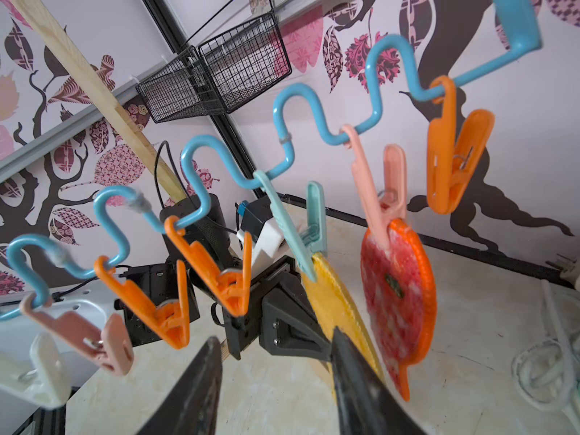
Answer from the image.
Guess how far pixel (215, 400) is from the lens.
79 mm
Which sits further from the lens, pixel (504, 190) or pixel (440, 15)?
Pixel (504, 190)
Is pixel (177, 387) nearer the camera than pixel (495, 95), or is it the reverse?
Pixel (177, 387)
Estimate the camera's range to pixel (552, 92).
276 mm
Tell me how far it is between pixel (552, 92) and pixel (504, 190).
132 mm
